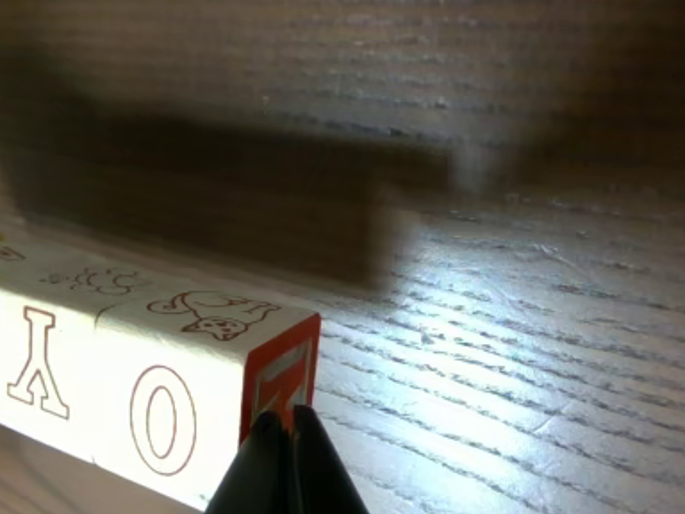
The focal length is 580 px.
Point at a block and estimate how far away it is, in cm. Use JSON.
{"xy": [207, 361], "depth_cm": 9.2}
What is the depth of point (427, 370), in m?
0.132
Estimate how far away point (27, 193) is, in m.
0.177
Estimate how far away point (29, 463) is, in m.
0.234
